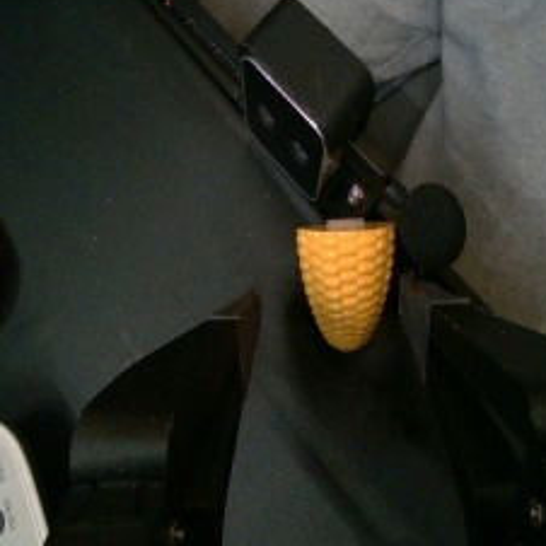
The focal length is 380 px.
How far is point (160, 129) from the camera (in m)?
0.187
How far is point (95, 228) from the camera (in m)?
0.185
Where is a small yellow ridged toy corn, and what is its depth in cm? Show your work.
Pixel: (346, 286)
Opposite edges: (305, 285), (390, 285)
Size in the image = 390 - 305 = 85 px
Actual size ~ 3.2 cm
Depth = focal length * actual size / size in the image = 380 * 3.2 / 85 = 14.3 cm
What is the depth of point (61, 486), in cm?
17.2
